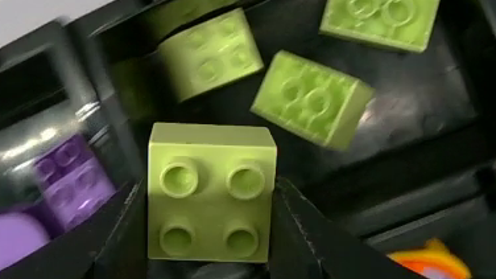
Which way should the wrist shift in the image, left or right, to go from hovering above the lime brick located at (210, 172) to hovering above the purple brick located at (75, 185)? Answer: Left.
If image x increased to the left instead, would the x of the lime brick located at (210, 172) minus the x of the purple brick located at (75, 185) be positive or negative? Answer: Negative.
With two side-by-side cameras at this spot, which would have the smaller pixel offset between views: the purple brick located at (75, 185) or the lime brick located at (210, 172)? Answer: The purple brick.
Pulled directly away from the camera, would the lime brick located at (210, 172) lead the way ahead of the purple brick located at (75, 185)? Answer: No.
